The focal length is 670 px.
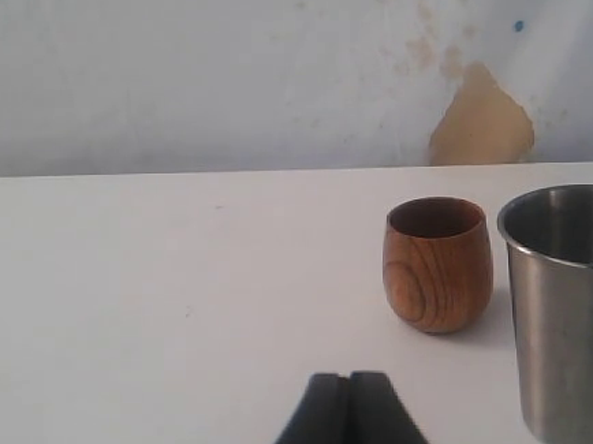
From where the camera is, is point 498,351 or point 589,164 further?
point 589,164

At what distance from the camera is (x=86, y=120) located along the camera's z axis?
80.0cm

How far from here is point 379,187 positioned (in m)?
0.690

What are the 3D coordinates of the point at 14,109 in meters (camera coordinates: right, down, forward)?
(-0.326, -0.130, 0.811)

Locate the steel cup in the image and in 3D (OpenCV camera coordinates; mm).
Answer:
(590, 316), at (132, 42, 296)

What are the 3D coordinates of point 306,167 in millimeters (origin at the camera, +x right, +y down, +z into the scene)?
(12, -63, 776)

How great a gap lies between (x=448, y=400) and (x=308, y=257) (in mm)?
208

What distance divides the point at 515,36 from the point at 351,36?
0.165 metres

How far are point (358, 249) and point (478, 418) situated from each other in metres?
0.223

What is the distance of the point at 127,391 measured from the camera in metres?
0.435

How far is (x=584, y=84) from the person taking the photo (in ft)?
2.215

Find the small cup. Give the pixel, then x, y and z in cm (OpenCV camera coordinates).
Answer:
(437, 264), at (8.9, 2.7, 41.6)

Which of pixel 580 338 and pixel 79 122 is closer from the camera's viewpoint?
pixel 580 338

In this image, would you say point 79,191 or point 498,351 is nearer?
point 498,351

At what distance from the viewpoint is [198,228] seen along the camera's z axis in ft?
2.113

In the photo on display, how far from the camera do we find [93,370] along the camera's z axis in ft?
1.506

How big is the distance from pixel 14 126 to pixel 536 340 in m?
0.692

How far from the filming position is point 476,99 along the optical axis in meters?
0.704

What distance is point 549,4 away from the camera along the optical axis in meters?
0.647
